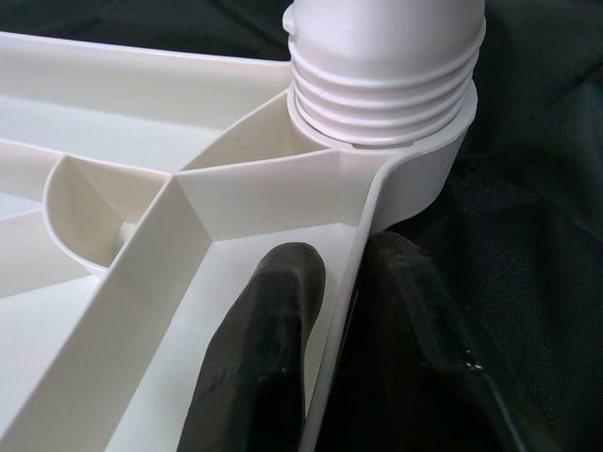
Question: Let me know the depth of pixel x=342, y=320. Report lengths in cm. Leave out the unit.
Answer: 8

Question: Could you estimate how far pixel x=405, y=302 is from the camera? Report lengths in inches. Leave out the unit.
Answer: 3

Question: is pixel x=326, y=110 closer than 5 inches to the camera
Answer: Yes

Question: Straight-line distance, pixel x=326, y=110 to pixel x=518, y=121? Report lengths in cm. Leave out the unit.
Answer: 8

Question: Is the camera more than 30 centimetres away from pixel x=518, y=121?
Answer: No

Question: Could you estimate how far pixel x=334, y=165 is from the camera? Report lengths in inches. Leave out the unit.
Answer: 4

